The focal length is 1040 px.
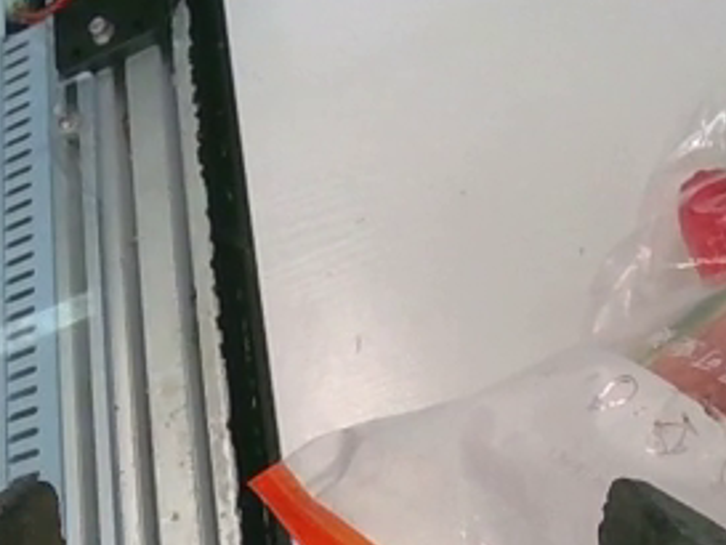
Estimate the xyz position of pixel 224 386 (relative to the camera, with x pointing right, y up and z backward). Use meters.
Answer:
(-0.062, -0.051, -0.461)

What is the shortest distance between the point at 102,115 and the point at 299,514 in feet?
1.04

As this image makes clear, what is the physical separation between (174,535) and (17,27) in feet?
1.10

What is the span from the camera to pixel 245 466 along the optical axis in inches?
17.56

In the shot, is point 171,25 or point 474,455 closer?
point 474,455

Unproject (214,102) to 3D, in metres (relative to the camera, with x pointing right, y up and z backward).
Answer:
(-0.079, 0.088, -0.557)

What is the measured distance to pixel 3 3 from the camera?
63.4 centimetres

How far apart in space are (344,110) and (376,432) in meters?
0.22

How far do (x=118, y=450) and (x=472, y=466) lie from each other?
24.9 cm

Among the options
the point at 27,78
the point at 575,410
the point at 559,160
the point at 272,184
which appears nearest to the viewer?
the point at 575,410

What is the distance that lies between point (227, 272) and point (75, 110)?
14.5 centimetres

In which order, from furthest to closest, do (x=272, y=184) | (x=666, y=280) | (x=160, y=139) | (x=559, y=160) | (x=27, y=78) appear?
(x=27, y=78) → (x=160, y=139) → (x=272, y=184) → (x=559, y=160) → (x=666, y=280)

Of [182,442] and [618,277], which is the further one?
[182,442]

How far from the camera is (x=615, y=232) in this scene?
16.42 inches

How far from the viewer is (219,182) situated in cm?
52.3

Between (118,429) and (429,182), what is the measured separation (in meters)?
0.18

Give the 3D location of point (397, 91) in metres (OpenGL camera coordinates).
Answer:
(0.015, 0.082, -0.489)

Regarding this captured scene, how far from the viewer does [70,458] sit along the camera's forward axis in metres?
0.48

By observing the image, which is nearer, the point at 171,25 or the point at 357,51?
the point at 357,51

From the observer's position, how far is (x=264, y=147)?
50.9cm

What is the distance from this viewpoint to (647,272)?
0.39 metres

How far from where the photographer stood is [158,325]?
0.49m

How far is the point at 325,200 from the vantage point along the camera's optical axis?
481 millimetres
